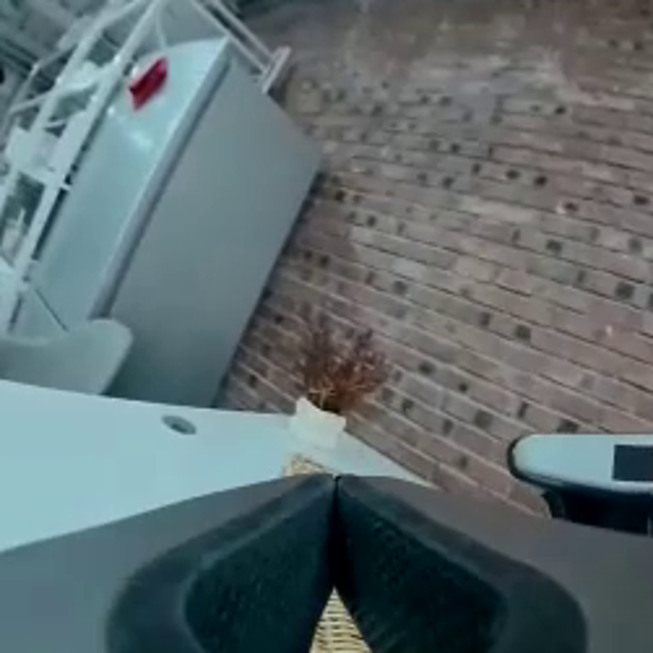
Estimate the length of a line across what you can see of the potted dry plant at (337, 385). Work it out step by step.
Real size ≈ 14.6 cm
Edge pixels: (299, 379), (373, 391)
Apparent size = sqrt((373 - 299)^2 + (391 - 379)^2) = 75 px
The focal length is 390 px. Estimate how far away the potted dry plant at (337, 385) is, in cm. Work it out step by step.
Distance = focal length * real size / apparent size = 390 * 14.6 / 75 = 75.9 cm
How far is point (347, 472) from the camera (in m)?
0.694
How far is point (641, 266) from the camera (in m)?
0.800
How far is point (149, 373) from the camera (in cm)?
104.4
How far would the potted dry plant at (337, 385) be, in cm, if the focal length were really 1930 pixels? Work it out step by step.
Distance = focal length * real size / apparent size = 1930 * 14.6 / 75 = 375.7 cm
